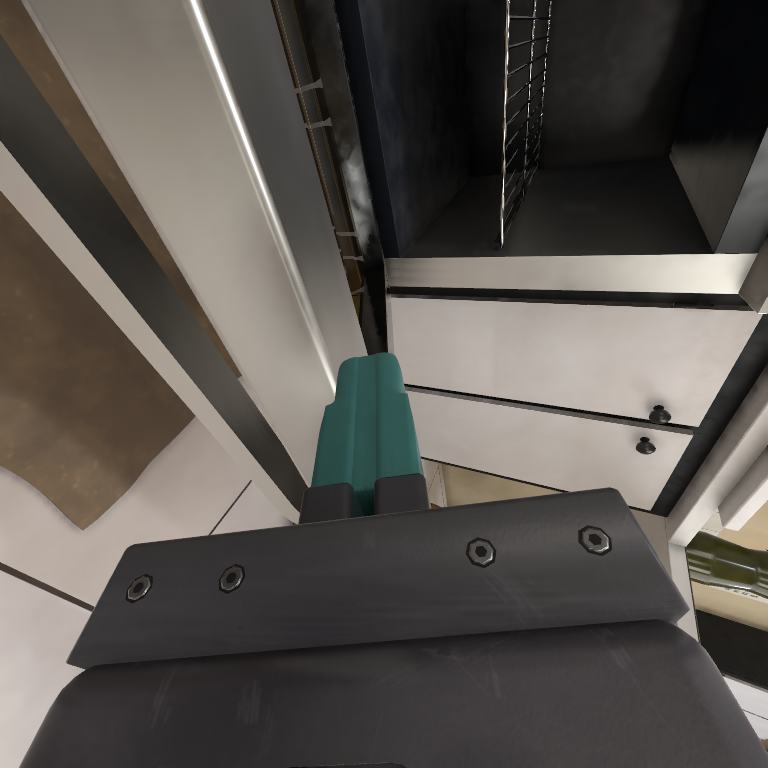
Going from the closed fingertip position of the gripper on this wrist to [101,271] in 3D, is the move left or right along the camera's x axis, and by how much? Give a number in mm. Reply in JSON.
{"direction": "left", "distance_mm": 118}

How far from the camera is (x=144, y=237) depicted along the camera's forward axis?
0.508 m

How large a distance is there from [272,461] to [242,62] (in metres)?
0.220

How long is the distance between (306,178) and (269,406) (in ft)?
0.349

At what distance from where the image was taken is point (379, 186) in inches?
24.02

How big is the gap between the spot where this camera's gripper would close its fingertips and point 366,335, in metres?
0.358

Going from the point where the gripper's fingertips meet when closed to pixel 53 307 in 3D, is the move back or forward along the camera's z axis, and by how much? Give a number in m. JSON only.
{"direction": "forward", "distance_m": 0.296}

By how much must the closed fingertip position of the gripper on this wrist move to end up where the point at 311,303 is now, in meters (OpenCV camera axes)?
(-0.026, -0.036, 0.007)

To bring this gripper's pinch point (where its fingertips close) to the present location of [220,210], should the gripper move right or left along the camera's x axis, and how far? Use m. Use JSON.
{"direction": "left", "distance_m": 0.050}

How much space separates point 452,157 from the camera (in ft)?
2.871

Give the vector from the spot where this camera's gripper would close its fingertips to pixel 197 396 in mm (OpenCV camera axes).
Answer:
(-103, 3, 68)

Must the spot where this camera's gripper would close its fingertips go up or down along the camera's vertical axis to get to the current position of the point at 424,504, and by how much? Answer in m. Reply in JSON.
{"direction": "down", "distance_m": 0.020}

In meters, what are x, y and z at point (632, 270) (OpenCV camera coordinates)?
(0.378, -0.173, 0.540)

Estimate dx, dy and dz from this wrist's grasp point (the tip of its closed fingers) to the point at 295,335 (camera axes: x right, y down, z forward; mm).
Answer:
(-34, -24, 12)

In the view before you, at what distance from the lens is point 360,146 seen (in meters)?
0.536

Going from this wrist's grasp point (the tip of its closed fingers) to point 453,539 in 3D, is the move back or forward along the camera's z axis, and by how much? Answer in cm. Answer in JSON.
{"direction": "back", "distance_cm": 7.1}

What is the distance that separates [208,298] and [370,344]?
0.335 m

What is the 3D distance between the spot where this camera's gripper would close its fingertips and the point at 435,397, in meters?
0.826

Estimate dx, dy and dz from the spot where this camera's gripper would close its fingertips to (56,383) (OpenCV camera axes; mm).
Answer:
(-404, -5, 309)

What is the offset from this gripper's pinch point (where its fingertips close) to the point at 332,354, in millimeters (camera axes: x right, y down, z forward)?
(-21, -17, 27)
